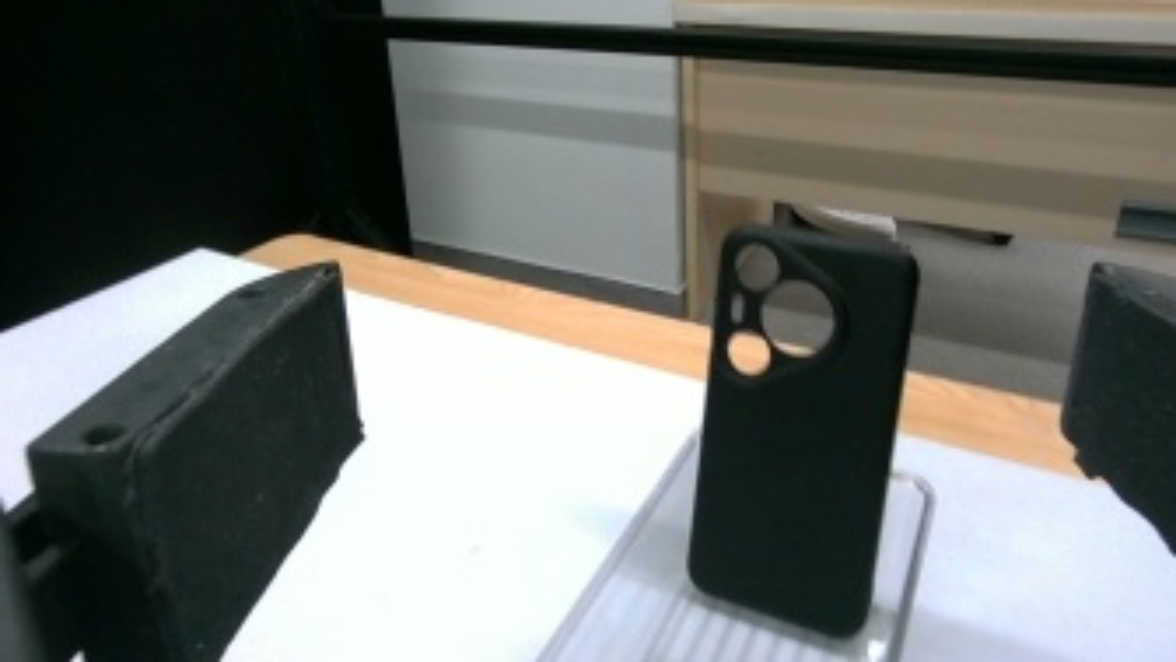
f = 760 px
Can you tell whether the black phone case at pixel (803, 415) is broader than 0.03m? yep
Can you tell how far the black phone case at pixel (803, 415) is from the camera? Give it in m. It's 0.299m away.
